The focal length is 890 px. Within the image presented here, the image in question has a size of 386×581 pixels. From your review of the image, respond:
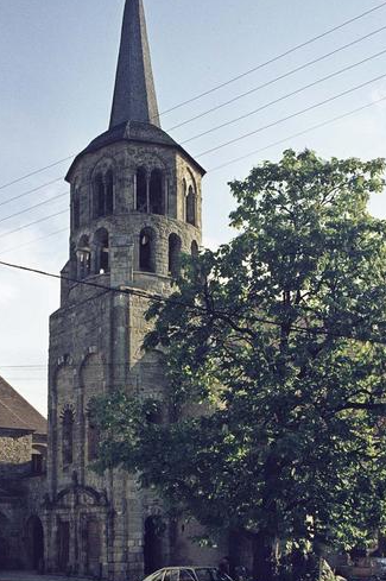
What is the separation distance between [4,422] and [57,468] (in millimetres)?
7483

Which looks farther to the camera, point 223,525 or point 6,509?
point 6,509

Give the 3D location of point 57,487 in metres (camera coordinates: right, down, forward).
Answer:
(-6.73, 9.79, 44.33)

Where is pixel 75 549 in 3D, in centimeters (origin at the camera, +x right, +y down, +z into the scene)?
(-544, 1197, 4136)

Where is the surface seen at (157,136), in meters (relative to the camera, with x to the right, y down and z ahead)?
(-1.86, -8.04, 45.98)

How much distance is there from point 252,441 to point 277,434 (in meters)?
1.11

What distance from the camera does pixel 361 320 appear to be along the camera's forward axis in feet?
84.6

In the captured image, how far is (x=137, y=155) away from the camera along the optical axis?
45.0 meters

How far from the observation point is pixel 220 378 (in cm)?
2796

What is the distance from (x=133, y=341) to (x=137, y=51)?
16789 millimetres

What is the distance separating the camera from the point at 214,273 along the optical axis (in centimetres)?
2795

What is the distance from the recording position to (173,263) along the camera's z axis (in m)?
45.3

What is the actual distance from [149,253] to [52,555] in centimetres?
1544

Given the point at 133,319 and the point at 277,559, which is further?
the point at 133,319

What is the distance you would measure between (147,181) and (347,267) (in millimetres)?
20258

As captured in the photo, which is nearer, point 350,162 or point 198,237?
point 350,162

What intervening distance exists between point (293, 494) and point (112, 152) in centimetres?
2538

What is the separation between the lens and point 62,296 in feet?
157

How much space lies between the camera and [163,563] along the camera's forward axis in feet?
132

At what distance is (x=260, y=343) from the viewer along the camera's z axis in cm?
2622

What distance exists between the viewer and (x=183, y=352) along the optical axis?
27.7m
